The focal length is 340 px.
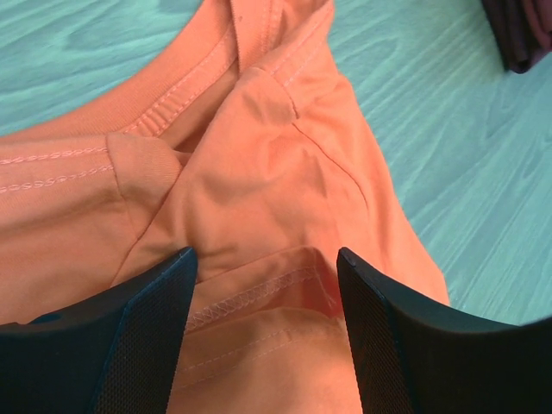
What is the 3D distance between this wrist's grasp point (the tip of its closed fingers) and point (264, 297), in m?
0.02

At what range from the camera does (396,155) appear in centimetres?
22.3

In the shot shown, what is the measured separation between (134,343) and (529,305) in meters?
0.34

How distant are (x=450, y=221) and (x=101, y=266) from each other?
22.8cm

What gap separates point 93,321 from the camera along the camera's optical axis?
0.228 ft

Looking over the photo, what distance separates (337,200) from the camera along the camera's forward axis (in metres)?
0.18

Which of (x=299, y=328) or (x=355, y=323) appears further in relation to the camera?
(x=299, y=328)

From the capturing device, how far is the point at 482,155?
0.892 ft

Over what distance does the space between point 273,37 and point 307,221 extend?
95 mm

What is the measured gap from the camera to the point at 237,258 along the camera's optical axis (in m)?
0.15

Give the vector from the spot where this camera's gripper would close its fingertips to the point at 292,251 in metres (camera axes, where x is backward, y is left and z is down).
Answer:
(-0.010, -0.013, 0.000)

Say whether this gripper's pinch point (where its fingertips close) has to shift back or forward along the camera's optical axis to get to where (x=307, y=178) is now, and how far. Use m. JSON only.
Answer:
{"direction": "forward", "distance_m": 0.021}

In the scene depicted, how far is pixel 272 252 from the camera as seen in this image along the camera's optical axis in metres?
0.16

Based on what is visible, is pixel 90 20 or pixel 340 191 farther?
pixel 340 191

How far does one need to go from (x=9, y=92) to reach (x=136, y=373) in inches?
4.48

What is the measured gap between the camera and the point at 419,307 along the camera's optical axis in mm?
81

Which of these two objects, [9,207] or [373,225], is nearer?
[9,207]

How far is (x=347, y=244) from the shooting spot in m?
0.18

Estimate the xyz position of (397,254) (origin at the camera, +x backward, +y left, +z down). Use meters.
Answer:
(-0.195, -0.069, 0.025)

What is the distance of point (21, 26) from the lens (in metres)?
0.13

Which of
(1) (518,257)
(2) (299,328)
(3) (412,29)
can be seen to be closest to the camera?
(2) (299,328)

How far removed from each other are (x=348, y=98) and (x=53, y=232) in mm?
154

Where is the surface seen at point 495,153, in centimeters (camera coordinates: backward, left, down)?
(-28.1, -18.3, -4.9)

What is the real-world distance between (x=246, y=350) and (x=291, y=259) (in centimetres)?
4.5

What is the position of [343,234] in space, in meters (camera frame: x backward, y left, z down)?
(-0.178, -0.034, 0.012)

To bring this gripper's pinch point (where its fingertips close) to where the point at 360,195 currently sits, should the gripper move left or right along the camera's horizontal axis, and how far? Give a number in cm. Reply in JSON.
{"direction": "right", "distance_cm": 5.1}

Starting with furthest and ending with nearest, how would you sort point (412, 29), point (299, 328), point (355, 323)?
point (412, 29), point (299, 328), point (355, 323)
